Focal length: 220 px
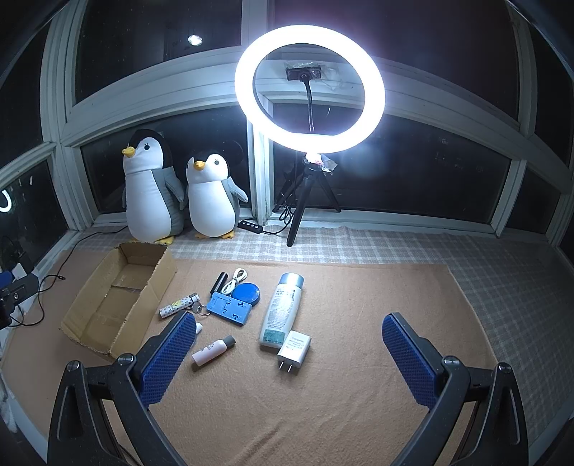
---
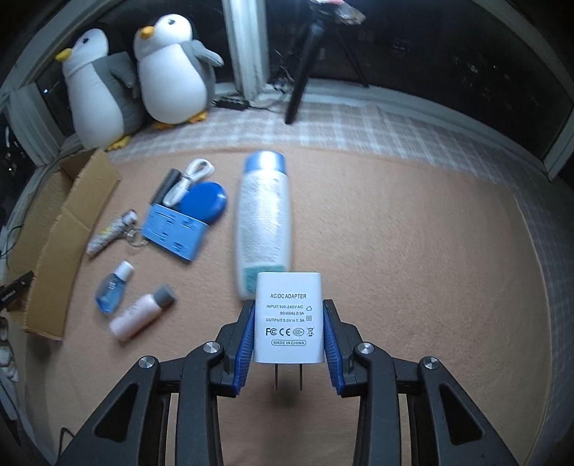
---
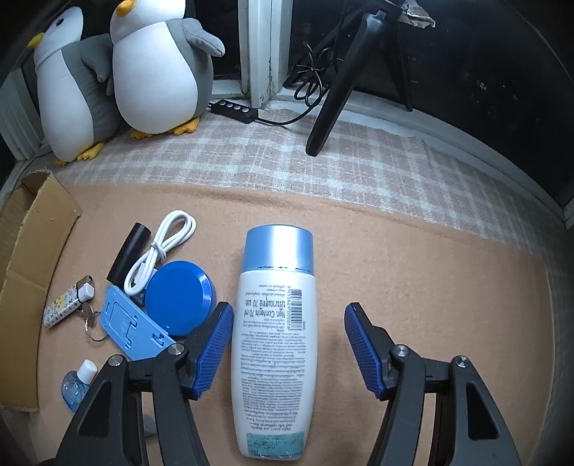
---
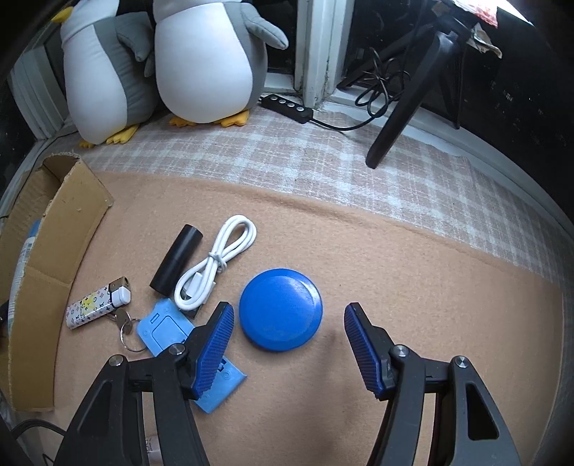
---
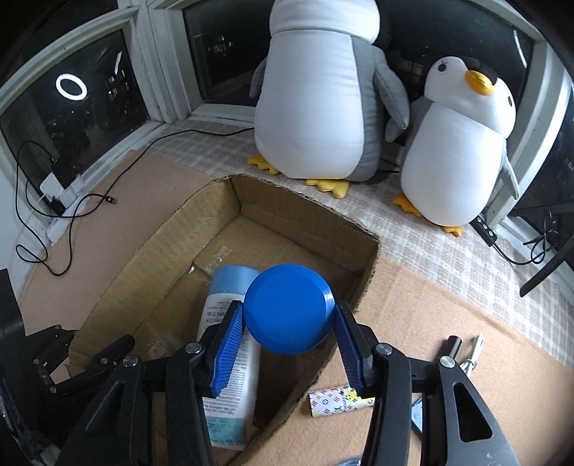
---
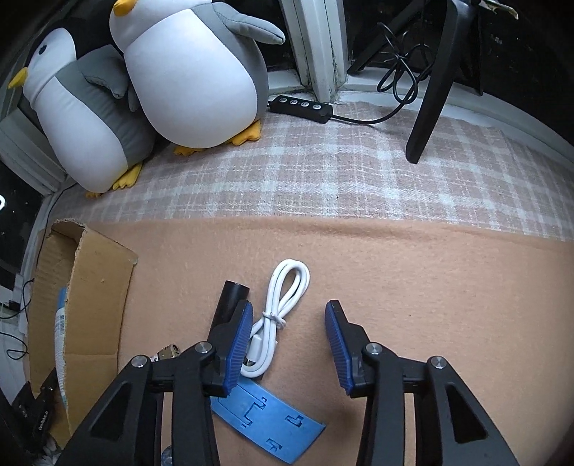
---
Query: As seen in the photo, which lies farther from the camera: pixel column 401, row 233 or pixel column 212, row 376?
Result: Pixel column 401, row 233
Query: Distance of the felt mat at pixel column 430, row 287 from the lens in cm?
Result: 12.0 cm
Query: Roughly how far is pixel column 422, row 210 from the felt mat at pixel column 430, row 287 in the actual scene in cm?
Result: 5.7 cm
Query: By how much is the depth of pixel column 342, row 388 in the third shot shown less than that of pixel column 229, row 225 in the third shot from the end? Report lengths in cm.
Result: 2.7 cm
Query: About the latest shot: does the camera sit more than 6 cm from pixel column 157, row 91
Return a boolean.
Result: True
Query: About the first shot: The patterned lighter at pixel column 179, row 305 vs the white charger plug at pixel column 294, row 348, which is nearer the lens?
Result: The white charger plug
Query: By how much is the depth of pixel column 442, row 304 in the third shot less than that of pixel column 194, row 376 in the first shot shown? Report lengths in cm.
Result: 12.4 cm
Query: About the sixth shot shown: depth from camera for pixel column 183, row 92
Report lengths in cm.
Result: 12.8 cm
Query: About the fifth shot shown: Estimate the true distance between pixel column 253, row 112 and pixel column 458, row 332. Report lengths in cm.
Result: 49.5 cm
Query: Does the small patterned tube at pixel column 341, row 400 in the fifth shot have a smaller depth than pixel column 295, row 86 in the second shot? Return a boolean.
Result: True
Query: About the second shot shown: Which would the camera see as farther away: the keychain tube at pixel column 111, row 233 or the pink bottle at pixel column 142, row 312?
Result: The keychain tube
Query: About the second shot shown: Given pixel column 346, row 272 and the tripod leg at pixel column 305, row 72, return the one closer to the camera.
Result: Pixel column 346, row 272
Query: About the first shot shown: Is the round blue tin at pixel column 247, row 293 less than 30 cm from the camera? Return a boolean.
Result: False
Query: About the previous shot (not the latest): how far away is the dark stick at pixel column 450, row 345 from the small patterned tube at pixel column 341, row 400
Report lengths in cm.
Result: 11.3 cm
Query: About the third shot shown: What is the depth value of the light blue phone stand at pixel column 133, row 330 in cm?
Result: 11.3 cm
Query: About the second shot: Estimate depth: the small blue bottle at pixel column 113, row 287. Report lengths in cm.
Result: 16.9 cm
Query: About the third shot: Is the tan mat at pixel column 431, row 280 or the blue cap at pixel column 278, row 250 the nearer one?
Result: The blue cap
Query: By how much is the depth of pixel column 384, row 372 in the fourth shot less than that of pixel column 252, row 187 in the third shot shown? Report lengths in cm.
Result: 11.7 cm
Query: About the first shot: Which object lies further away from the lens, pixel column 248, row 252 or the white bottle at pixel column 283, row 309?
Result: Pixel column 248, row 252
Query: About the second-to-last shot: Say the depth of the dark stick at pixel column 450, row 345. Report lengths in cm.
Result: 15.1 cm
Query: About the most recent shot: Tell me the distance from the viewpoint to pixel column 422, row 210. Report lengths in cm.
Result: 14.1 cm
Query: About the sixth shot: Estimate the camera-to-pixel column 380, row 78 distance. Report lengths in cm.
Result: 18.3 cm
